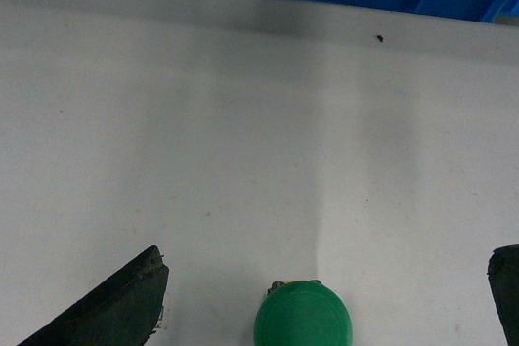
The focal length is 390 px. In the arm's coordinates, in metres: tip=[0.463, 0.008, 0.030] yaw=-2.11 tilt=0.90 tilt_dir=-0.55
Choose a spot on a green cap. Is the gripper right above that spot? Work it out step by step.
Green cap: at (303, 333)
Where the gripper would land: (313, 278)
Offset right in the picture ~ -0.004 m
Offset up in the picture ~ -0.020 m
Picture right, in the arm's axes = (cos(yaw), sin(yaw)) = (cos(-2.11), sin(-2.11)) = (-0.513, -0.858)
Picture up, in the arm's axes = (-sin(yaw), cos(yaw)) = (0.858, -0.513)
Move = offset right * picture right + offset up * picture up = -0.004 * (-0.513, -0.858) + (-0.020) * (0.858, -0.513) = (-0.015, 0.014) m
Target = tip + move = (0.463, 0.008) + (-0.015, 0.014) = (0.448, 0.022) m
Distance to move = sqrt((-0.015)**2 + 0.014**2) = 0.021 m
Lined up (within 0.02 m)? 0.021 >= 0.02, so no
